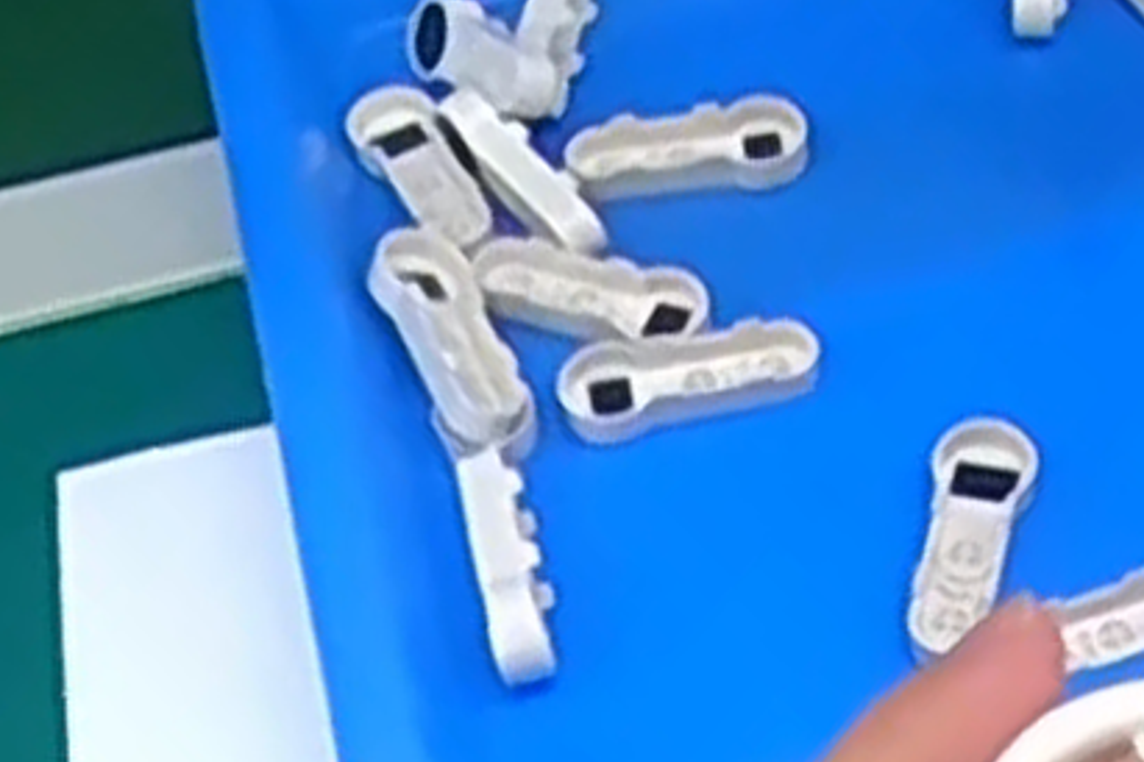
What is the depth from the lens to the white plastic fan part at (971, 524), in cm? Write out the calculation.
Opposite edges: (983, 417), (945, 653)
Real size across the view ≈ 4.4 cm
Size in pixels = √((983 − 945)² + (653 − 417)²) = 239 px
Focal length ≈ 2120 px
Depth = focal length × real size ÷ size in pixels = 2120 × 4.4 ÷ 239 = 39.0 cm
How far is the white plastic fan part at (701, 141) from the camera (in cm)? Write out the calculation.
Opposite edges: (566, 169), (809, 131)
Real size across the view ≈ 5.2 cm
Size in pixels = √((809 − 566)² + (169 − 131)²) = 246 px
Depth = focal length × real size ÷ size in pixels = 2120 × 5.2 ÷ 246 = 44.8 cm
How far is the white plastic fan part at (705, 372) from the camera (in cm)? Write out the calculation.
Opposite edges: (559, 404), (817, 337)
Real size across the view ≈ 5.2 cm
Size in pixels = √((817 − 559)² + (404 − 337)²) = 267 px
Depth = focal length × real size ÷ size in pixels = 2120 × 5.2 ÷ 267 = 41.3 cm
